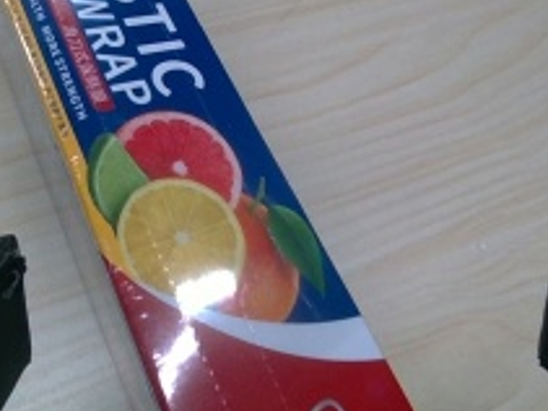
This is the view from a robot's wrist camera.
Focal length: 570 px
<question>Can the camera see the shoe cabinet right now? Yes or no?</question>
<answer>no</answer>
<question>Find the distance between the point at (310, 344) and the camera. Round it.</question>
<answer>5 inches</answer>
